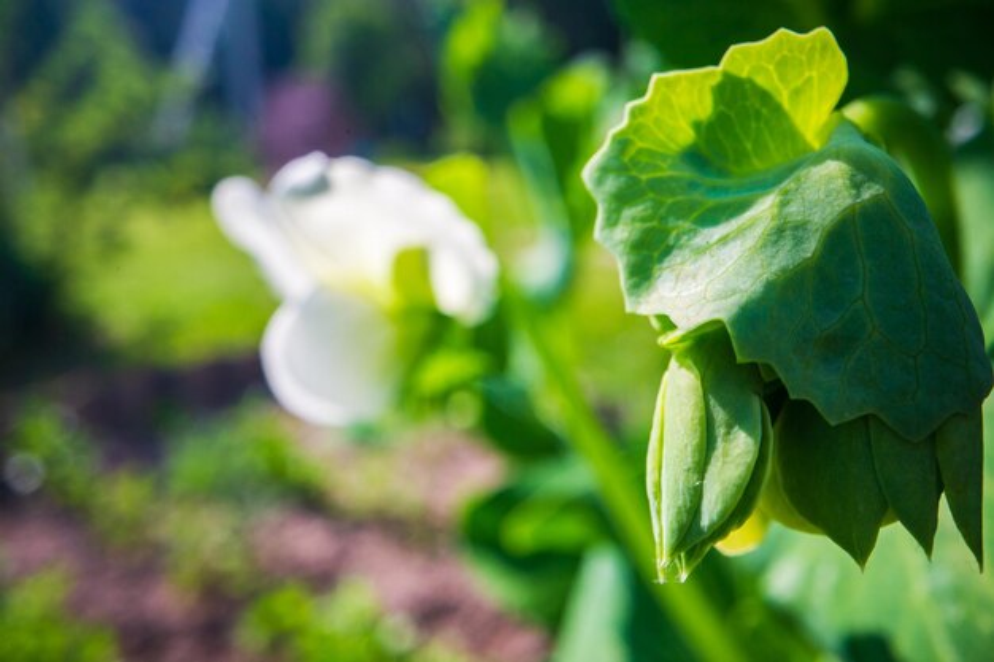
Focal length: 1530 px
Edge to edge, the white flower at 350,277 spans 27 millimetres.
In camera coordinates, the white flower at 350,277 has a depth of 164 millimetres.
